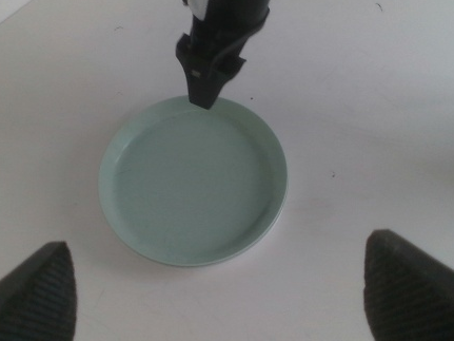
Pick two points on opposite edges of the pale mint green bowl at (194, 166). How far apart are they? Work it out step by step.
Actual span ~ 19.0 cm
Opposite edges: (99, 181), (287, 181)
Span in pixels = 287 - 99 = 188 px
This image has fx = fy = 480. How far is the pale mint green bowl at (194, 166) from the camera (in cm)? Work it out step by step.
Distance from the camera = focal length * actual span / span in pixels = 480 * 19.0 / 188 = 48.5 cm
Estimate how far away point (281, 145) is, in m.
0.519
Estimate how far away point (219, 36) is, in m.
0.357
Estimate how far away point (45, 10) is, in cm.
68.3
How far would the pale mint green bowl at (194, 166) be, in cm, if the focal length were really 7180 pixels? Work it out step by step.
Distance from the camera = focal length * actual span / span in pixels = 7180 * 19.0 / 188 = 725.6 cm
